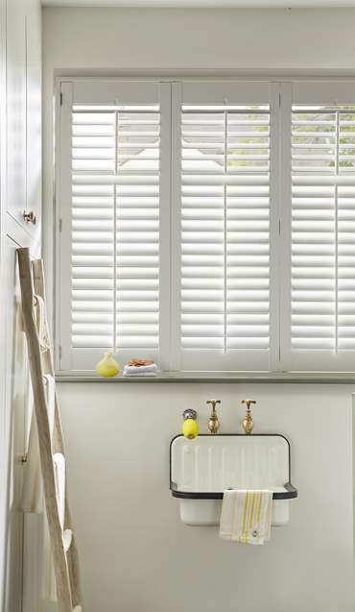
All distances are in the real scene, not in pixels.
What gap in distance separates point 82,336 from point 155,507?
778mm

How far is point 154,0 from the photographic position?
2.92 meters

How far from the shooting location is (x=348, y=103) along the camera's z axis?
3.01 m

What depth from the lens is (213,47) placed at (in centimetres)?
299

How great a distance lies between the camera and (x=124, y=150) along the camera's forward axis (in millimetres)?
2977

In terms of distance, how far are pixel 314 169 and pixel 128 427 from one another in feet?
4.41

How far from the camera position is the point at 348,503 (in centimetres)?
294

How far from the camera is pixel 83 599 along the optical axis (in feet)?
9.47

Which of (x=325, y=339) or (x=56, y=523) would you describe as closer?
(x=56, y=523)

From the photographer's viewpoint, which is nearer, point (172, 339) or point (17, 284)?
point (17, 284)

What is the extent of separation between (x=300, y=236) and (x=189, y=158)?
581mm

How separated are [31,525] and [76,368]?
2.25 ft

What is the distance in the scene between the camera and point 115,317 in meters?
2.97

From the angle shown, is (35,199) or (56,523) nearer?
(56,523)

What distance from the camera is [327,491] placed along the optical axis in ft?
9.62

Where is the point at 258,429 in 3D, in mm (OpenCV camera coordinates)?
(342, 522, 2949)

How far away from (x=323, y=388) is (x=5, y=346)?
142 centimetres

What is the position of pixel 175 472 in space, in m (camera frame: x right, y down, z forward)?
(-0.01, 0.68, 2.88)

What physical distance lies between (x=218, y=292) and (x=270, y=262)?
0.84 feet

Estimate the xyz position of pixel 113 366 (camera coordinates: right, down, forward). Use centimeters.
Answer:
(-26, 25, 285)

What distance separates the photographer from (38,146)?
285 cm
